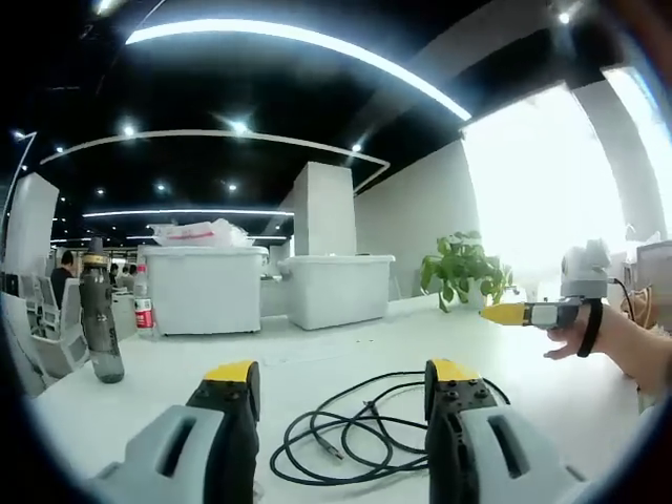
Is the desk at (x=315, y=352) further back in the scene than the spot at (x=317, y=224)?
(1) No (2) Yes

(1)

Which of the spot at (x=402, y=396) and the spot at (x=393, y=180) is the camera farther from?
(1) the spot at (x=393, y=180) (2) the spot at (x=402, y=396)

(1)

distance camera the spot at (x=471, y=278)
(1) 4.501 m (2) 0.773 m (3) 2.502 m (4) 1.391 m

(2)

